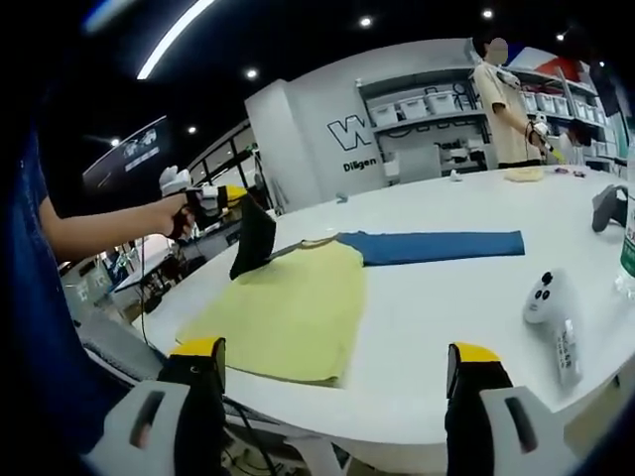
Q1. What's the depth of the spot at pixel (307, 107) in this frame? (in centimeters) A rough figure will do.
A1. about 253 cm

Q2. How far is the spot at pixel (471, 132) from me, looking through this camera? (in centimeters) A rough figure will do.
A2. about 198 cm

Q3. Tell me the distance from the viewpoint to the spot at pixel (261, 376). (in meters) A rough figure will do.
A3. about 0.21 m

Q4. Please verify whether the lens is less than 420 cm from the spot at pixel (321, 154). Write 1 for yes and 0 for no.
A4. 1

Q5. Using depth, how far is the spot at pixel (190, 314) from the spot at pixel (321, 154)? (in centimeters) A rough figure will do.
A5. about 284 cm

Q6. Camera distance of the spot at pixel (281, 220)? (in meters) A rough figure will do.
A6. about 1.24 m

